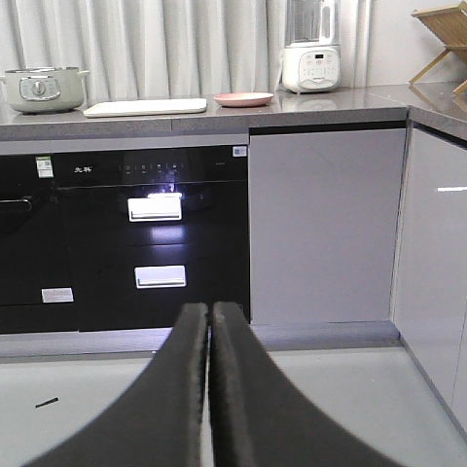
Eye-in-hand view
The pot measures 0.4 feet across.
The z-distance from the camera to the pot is 5.0 feet.
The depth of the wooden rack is 5.2 feet.
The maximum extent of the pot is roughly 0.8 feet.
